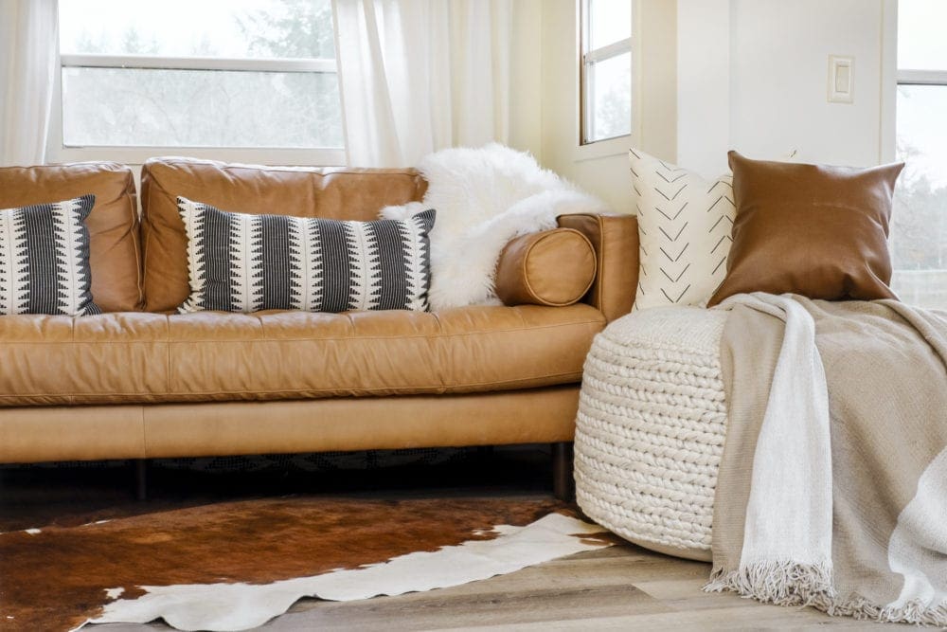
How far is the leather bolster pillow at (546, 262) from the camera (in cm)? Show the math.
Edge pixels: (496, 269), (596, 268)
Physical span ≈ 26.4 cm
Span in pixels = √((596 − 496)² + (269 − 268)²) = 100 px
Focal length ≈ 960 px
Depth = focal length × physical span ÷ span in pixels = 960 × 26.4 ÷ 100 = 253.4 cm
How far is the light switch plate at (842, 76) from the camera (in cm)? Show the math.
Edge pixels: (841, 56), (840, 103)
Physical span ≈ 15.6 cm
Span in pixels = √((841 − 840)² + (103 − 56)²) = 47 px
Depth = focal length × physical span ÷ span in pixels = 960 × 15.6 ÷ 47 = 318.6 cm
